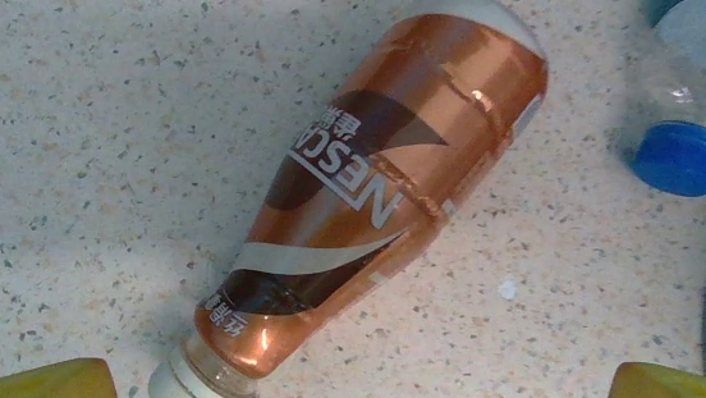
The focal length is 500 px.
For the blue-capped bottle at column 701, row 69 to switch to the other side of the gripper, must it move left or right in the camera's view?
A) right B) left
B

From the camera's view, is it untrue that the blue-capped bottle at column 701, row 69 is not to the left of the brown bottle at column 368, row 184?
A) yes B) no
B

